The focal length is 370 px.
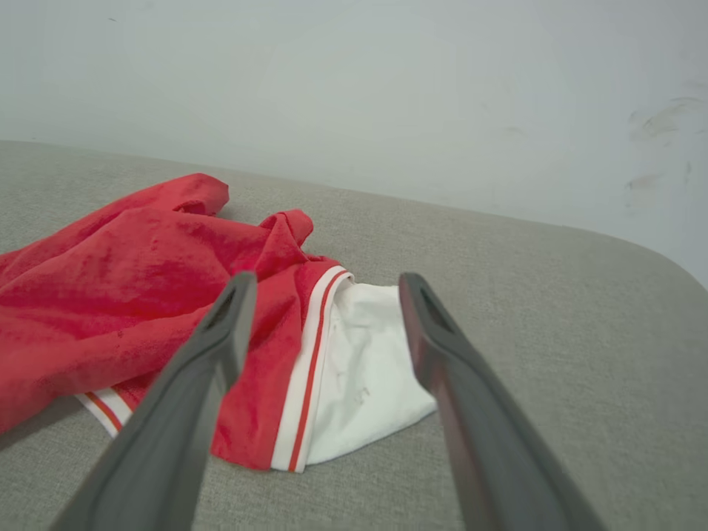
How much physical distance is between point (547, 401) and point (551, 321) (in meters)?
0.080

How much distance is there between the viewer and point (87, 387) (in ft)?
0.604

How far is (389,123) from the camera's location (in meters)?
0.571

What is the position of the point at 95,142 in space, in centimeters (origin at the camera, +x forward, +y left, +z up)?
(67.1, 51.6, 24.7)

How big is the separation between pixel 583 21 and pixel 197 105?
58.1 centimetres

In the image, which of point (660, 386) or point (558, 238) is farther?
point (558, 238)

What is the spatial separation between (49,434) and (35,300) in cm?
9.8

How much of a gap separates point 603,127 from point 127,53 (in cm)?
75.6

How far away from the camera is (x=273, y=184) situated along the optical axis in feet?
1.496

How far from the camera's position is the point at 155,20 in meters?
0.533

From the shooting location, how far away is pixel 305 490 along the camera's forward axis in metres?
0.182

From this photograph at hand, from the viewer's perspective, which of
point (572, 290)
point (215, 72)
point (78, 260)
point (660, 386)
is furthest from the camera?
point (215, 72)

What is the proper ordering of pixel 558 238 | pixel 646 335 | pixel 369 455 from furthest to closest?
pixel 558 238 > pixel 646 335 > pixel 369 455

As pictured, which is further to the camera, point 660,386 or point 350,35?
point 350,35

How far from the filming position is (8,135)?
0.698 meters

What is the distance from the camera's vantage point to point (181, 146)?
647 millimetres

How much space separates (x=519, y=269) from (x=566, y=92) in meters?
0.322

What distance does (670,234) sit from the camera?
1.967 feet

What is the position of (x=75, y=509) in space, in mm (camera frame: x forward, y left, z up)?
(48, 40, -36)

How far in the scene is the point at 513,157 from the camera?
1.879 feet

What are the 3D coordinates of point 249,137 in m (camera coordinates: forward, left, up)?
(0.617, 0.182, 0.226)

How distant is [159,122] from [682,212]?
2.893 ft
